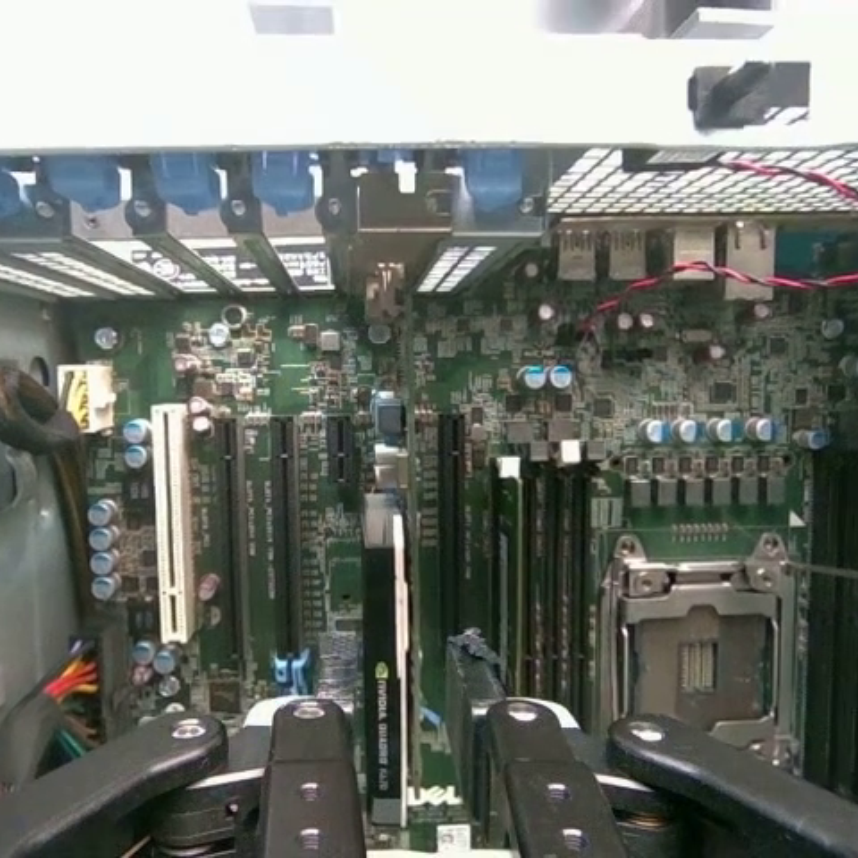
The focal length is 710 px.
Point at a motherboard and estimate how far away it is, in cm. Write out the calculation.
Location: (533, 472)
Edges: (98, 600), (813, 495)
Size in pixels = √((813 - 98)² + (600 - 495)²) = 723 px
Physical size ≈ 27.2 cm
Distance = focal length · physical size / size in pixels = 710 · 27.2 / 723 = 26.7 cm
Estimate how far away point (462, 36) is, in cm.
10.7
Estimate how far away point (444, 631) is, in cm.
26.4
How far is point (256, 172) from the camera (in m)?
0.136
